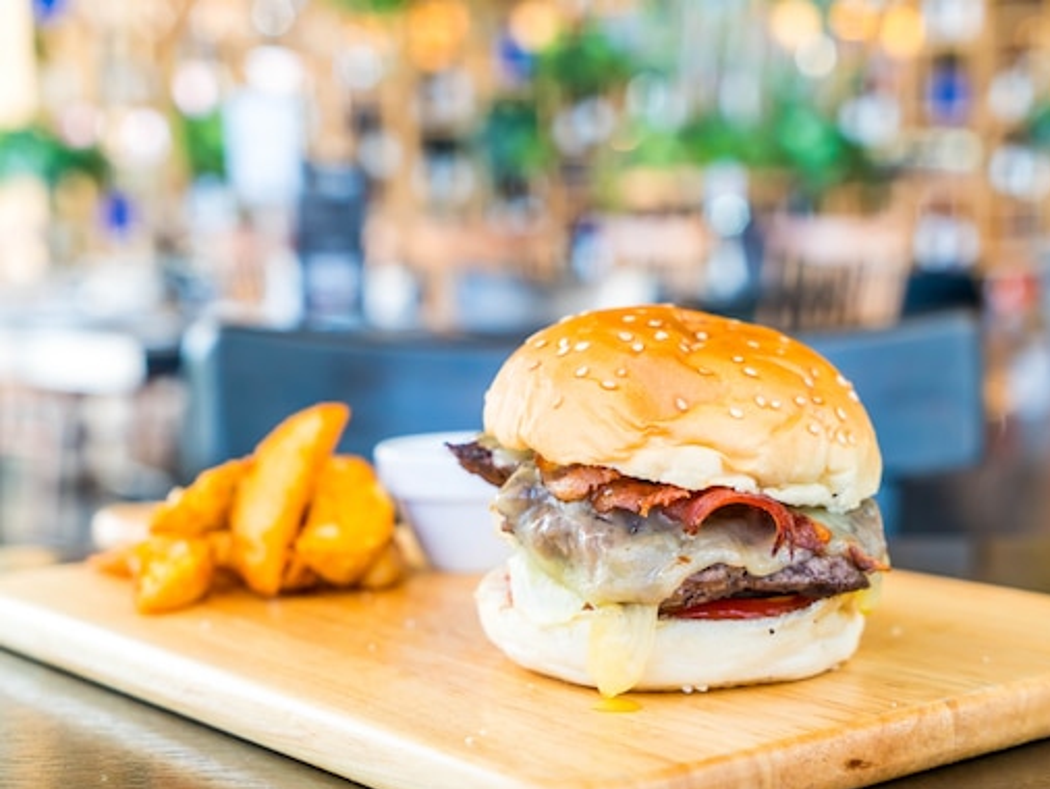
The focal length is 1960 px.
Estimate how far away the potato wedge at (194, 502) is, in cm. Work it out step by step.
Edges: (149, 532), (252, 459)
True size ≈ 3.6 cm
Size in the image = √((252 - 149)² + (532 - 459)²) = 126 px
Depth = focal length × true size / size in the image = 1960 × 3.6 / 126 = 56.0 cm
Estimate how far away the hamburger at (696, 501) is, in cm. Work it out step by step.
Edges: (450, 449), (879, 449)
True size ≈ 10.3 cm
Size in the image = 879 - 450 = 429 px
Depth = focal length × true size / size in the image = 1960 × 10.3 / 429 = 47.1 cm
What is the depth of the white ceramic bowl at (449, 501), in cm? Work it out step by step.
Edges: (420, 434), (468, 572)
True size ≈ 4.6 cm
Size in the image = √((468 - 420)² + (572 - 434)²) = 146 px
Depth = focal length × true size / size in the image = 1960 × 4.6 / 146 = 61.8 cm
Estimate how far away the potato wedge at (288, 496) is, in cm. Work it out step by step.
Edges: (324, 402), (249, 588)
True size ≈ 5.8 cm
Size in the image = √((324 - 249)² + (588 - 402)²) = 201 px
Depth = focal length × true size / size in the image = 1960 × 5.8 / 201 = 56.6 cm
